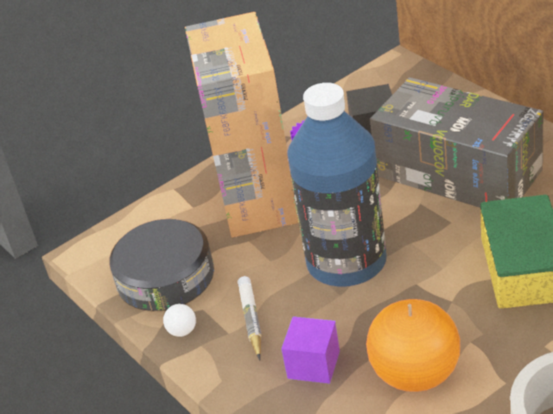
**Question:** Give me the range from the camera to the surface at [548, 39]. Measure in cm.
**Answer:** 101.2

**Question:** How far off is the box located at [244, 122] from the block located at [311, 349], in cm?
**Answer:** 20.2

**Question:** Which sits closer to the camera, the block located at [311, 349] or the surface at [502, 118], in this frame?
**Answer:** block located at [311, 349]

**Question:** how far away is the pen located at [251, 314] from the camera in this shot
Measure in cm.
**Answer:** 91.4

**Question:** Pick the farther one: the box located at [244, 122] or the surface at [475, 69].
**Answer:** surface at [475, 69]

